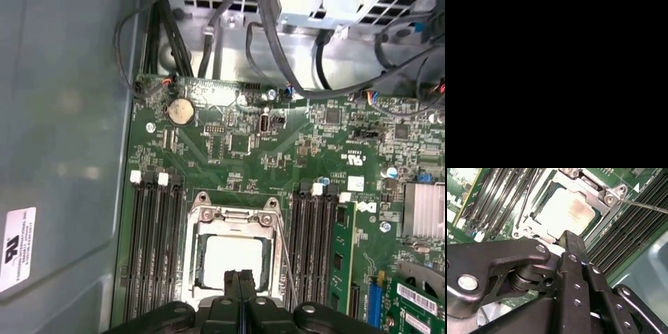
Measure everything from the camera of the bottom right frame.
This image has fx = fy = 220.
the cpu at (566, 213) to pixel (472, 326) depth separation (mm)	129
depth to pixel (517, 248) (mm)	102
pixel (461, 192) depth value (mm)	199
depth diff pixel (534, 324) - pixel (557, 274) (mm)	-33
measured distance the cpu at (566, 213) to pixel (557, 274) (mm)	105
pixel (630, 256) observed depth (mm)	228
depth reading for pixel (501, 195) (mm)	196
